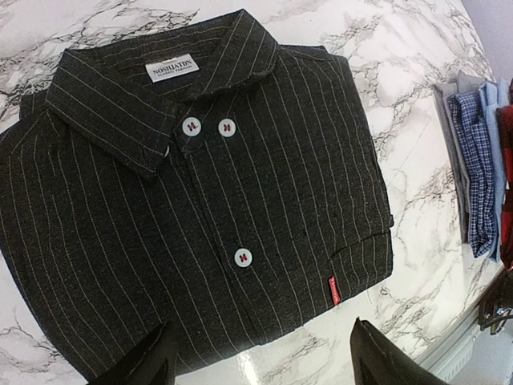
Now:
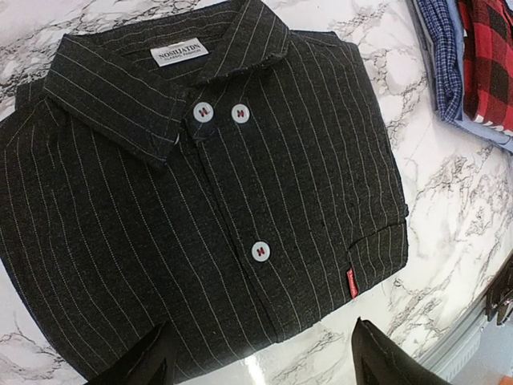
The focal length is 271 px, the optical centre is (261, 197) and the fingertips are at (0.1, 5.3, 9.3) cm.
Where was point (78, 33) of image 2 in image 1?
[78, 46]
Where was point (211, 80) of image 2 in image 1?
[198, 97]
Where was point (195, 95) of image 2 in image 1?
[184, 110]
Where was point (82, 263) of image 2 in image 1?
[78, 264]
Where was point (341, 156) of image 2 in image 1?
[325, 167]
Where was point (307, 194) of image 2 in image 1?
[289, 204]
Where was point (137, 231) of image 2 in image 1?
[129, 235]
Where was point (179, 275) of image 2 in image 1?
[166, 277]
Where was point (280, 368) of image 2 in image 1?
[266, 370]
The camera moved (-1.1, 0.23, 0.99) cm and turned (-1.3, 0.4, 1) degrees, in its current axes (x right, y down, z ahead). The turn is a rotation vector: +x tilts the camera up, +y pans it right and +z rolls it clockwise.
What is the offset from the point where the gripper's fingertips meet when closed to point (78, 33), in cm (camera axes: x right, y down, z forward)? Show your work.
Same point in image 1: (78, 46)
Lens distortion: too large to triangulate
Estimated depth ≈ 14.4 cm
Right of the camera ≈ -13.7 cm
Down from the camera ≈ -12.3 cm
Offset = (right, down, depth) - fingertips = (-13.7, -12.3, 14.4) - (0.1, 5.3, 9.3) = (-13.8, -17.6, 5.1) cm
Between the fingers? no
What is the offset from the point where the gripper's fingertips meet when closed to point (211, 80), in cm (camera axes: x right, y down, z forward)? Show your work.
Same point in image 1: (198, 97)
Lens distortion: small
Corrected for the turn = (198, 97) rotated by (1.3, -0.4, -1) degrees = (194, 91)
Disparity in x = 194 - 211 = -17 px
Pixels from centre = 194 - 261 = -67 px
Depth = (focal length · move right - pixels from centre · move ahead) / disparity = (271 · (-1.1) - (-67) · 0.99) / (-17) = (-298.1 - (-66.33)) / (-17) = -231.77 / (-17) = 13.6 cm
Right of the camera ≈ -2.7 cm
Down from the camera ≈ -6.4 cm
Offset = (right, down, depth) - fingertips = (-2.7, -6.4, 13.6) - (0.1, 5.3, 9.3) = (-2.8, -11.7, 4.3) cm
Between the fingers? no
